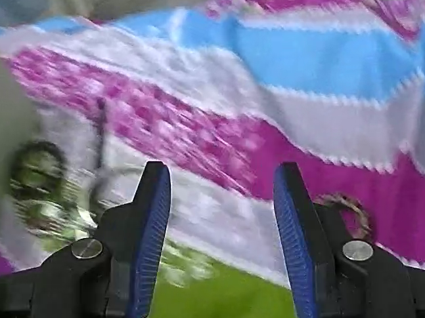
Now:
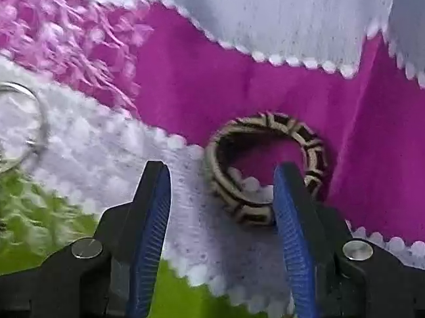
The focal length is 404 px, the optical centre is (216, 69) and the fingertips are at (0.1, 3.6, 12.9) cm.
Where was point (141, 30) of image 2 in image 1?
[255, 139]
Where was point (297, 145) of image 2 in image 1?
[354, 213]
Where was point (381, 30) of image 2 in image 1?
[407, 146]
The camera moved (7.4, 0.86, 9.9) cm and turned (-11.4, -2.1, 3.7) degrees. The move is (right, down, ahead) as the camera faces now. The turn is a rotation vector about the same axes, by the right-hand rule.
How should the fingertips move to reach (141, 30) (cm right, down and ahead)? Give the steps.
In image 1: (255, 139)
Lens distortion: small
Corrected for the turn = (255, 139) rotated by (11.4, 2.1, -3.7) degrees = (271, 55)
Shift in x = 271 - 141 = 130 px
Pixels from centre = 271 - 216 = 55 px
Depth = (focal length * move right - pixels from centre * move ahead) / shift = (404 * 7.4 - 55 * 9.9) / 130 = (2989.6 - 544.5) / 130 = 2445.1 / 130 = 18.8 cm
Right of the camera = (x - centre x) * depth / focal length = (141 - 216) * 18.8 / 404 = -3.5 cm
Down from the camera = (y - centre y) * depth / focal length = (30 - 69) * 18.8 / 404 = -1.8 cm
From the fingertips = (right, down, depth) - fingertips = (-3.5, -1.8, 18.8) - (0.1, 3.6, 12.9) = (-3.6, -5.4, 5.9) cm
Between the fingers? no
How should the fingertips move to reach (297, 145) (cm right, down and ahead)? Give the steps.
In image 1: (354, 213)
Lens distortion: too large to triangulate
Estimated depth ~ 16.4 cm
Right of the camera ~ 3.4 cm
Down from the camera ~ 3.2 cm
From the fingertips = (right, down, depth) - fingertips = (3.4, 3.2, 16.4) - (0.1, 3.6, 12.9) = (3.3, -0.4, 3.5) cm
Between the fingers? no
